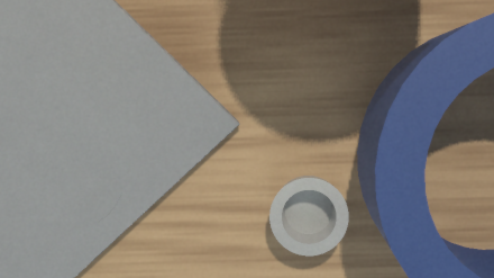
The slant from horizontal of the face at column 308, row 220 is 0°.
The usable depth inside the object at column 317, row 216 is 10 mm.
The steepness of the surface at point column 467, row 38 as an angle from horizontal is 0°.
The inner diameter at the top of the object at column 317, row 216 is 21 mm.
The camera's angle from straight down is 7°.
